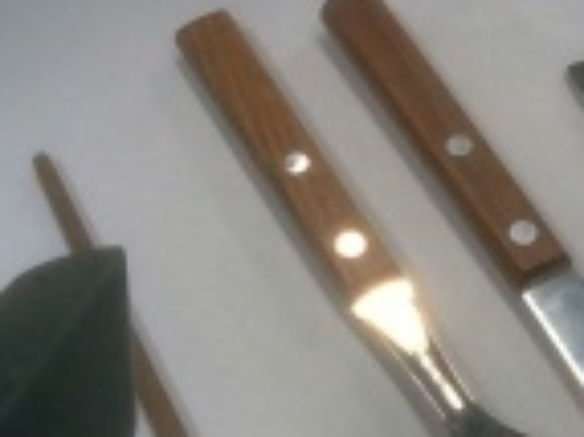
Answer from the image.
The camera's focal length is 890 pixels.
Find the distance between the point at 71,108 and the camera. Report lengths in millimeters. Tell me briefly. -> The camera sees the point at 71,108 at a depth of 243 mm.
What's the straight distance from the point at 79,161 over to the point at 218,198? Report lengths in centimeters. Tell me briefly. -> Straight-line distance, the point at 79,161 to the point at 218,198: 4.1 cm.
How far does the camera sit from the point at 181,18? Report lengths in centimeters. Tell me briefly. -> The point at 181,18 is at a depth of 25.6 cm.
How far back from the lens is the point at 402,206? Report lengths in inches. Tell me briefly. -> The estimated depth of the point at 402,206 from the camera is 8.1 in.
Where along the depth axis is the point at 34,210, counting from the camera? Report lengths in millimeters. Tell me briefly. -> Seen from the camera, the point at 34,210 lies at a depth of 226 mm.
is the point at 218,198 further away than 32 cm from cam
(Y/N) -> N
